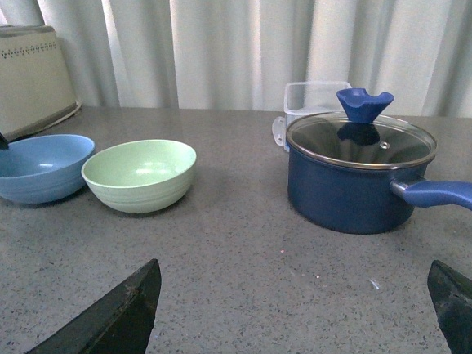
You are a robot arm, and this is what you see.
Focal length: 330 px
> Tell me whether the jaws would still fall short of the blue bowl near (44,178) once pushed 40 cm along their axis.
no
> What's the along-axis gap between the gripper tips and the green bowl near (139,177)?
0.329 m ahead.
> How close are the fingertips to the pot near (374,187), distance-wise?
That's about 0.249 m.
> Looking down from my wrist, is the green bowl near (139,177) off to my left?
yes
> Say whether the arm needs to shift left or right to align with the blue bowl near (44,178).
Left, that's it.
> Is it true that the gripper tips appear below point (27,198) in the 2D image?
Yes.
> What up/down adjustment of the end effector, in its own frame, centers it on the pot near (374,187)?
The up/down move of the end effector in its own frame that lines it up with the pot near (374,187) is 0.086 m down.
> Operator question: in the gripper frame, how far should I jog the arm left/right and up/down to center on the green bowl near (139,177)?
Move 0.180 m to the left and 0.136 m down.
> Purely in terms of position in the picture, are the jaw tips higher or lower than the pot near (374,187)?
The jaw tips are lower in the picture.
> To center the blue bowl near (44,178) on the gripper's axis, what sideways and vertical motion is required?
In the gripper's own frame, pointing the fingers straight at the blue bowl near (44,178) calls for a shift of 0.263 m to the left and 0.102 m down.
